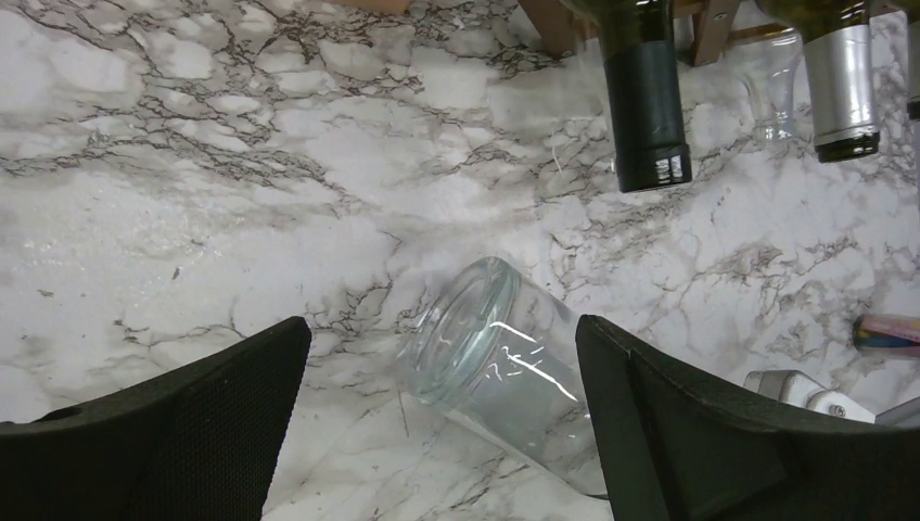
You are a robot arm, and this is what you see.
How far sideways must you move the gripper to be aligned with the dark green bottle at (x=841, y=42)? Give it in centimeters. 21.1 cm right
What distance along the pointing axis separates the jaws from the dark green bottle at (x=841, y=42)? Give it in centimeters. 16.9 cm
